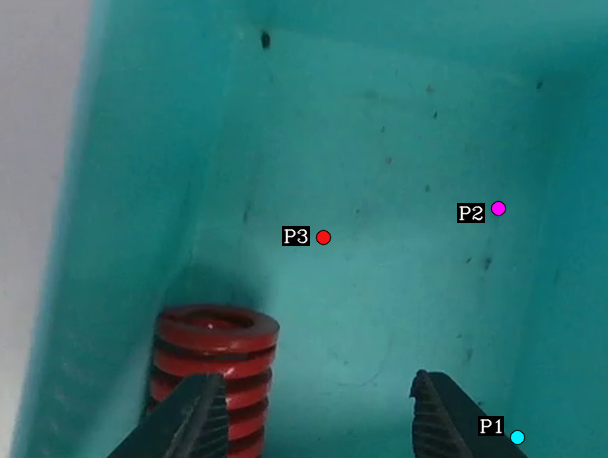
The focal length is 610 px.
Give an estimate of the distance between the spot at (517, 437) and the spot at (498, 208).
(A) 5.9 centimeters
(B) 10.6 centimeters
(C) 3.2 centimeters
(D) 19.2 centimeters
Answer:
(A) 5.9 centimeters
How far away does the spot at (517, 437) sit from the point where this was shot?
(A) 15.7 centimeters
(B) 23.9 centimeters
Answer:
(A) 15.7 centimeters
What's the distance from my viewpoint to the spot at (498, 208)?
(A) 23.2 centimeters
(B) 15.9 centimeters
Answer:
(B) 15.9 centimeters
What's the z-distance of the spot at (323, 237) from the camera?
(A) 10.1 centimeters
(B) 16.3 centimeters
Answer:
(B) 16.3 centimeters
